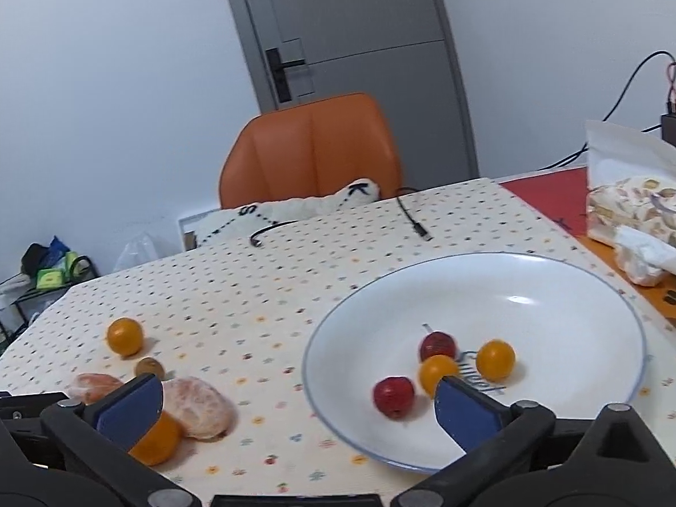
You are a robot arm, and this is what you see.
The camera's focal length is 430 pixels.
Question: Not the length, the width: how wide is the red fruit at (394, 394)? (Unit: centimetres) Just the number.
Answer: 2.3

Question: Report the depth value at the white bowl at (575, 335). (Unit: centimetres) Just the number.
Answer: 22.8

